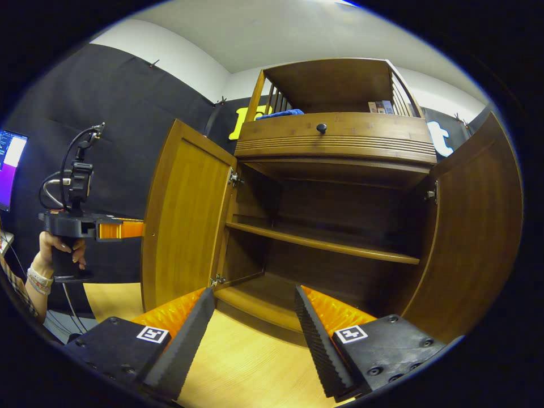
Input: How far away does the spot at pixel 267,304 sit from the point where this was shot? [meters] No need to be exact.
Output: That's 0.51 m.
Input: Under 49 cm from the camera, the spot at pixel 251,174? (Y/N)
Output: N
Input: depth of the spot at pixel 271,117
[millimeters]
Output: 563 mm, roughly.
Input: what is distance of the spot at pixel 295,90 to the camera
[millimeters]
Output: Around 779 mm.
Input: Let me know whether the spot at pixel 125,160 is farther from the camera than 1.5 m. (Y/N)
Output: N
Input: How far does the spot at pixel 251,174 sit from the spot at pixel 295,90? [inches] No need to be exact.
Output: Close to 24 in.
